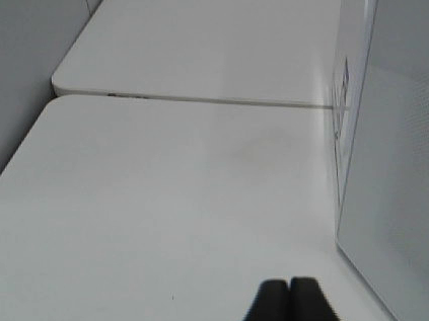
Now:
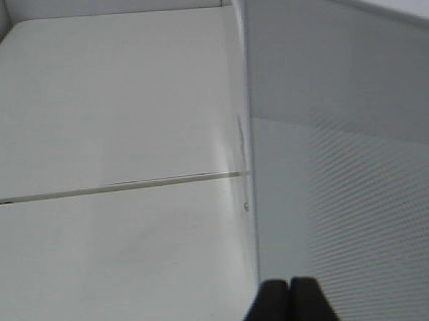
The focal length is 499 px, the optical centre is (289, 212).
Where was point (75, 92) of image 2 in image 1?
[202, 11]
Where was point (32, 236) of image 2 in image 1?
[165, 129]
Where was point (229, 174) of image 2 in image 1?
[324, 106]
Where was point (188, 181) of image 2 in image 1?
[290, 107]
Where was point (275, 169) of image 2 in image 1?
[376, 107]
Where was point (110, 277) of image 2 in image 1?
[222, 172]
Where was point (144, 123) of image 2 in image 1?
[258, 48]
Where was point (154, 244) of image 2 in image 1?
[257, 153]
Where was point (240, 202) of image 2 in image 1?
[331, 132]
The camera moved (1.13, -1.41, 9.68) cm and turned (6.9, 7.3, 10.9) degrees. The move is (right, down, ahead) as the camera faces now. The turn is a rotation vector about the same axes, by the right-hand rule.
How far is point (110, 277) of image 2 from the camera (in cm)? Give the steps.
Same point in image 1: (222, 172)
Lens distortion: small
Corrected for the turn = (222, 172) rotated by (-6.9, -7.3, -10.9) degrees = (155, 252)
Parallax in x = 155 - 110 = 45 px
Pixels from centre = 155 - 289 = -134 px
Depth = (focal length * move right - pixels from centre * move ahead) / parallax = (499 * 1.13 - (-134) * 9.68) / 45 = (563.87 - (-1297.12)) / 45 = 1860.99 / 45 = 41.4 cm
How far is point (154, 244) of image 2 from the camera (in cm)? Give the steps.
Same point in image 1: (257, 153)
Lens distortion: small
Corrected for the turn = (257, 153) rotated by (-6.9, -7.3, -10.9) degrees = (188, 226)
Parallax in x = 188 - 154 = 34 px
Pixels from centre = 188 - 289 = -101 px
Depth = (focal length * move right - pixels from centre * move ahead) / parallax = (499 * 1.13 - (-101) * 9.68) / 34 = (563.87 - (-977.68)) / 34 = 1541.55 / 34 = 45.3 cm
